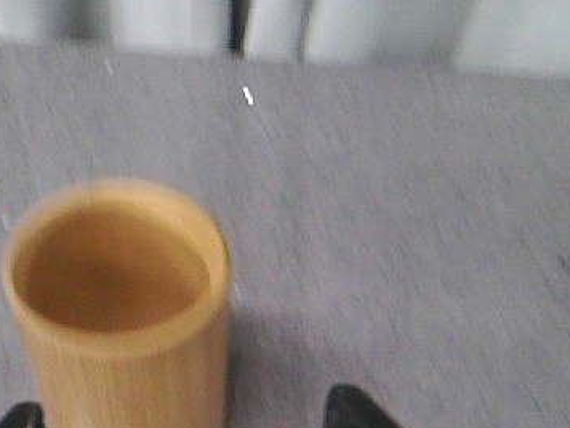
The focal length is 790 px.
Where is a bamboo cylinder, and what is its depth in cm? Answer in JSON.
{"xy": [117, 263], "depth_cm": 32.7}
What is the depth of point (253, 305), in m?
0.427
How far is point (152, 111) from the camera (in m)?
0.546
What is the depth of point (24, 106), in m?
0.552
